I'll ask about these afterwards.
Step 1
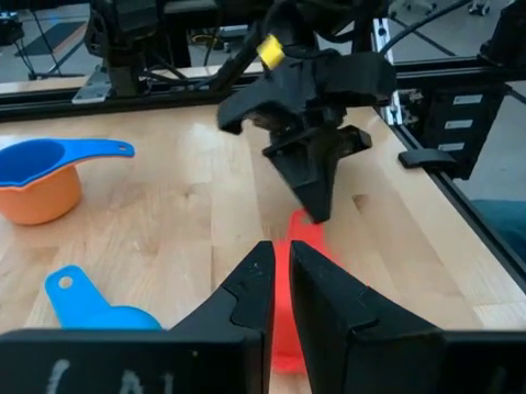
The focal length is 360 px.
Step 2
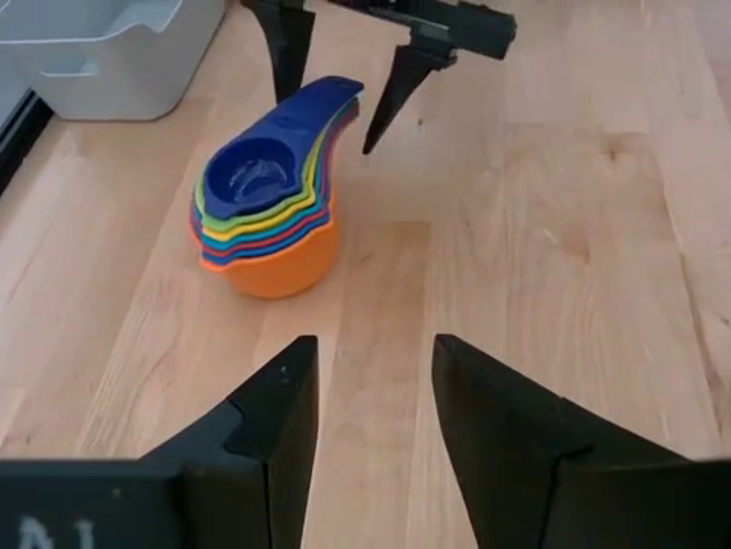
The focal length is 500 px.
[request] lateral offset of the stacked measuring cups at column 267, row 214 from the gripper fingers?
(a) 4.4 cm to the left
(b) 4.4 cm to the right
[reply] a
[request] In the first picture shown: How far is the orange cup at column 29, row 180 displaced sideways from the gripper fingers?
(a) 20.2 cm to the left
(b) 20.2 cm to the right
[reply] a
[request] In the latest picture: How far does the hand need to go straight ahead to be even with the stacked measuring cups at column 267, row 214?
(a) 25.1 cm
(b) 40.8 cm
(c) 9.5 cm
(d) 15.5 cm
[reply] d
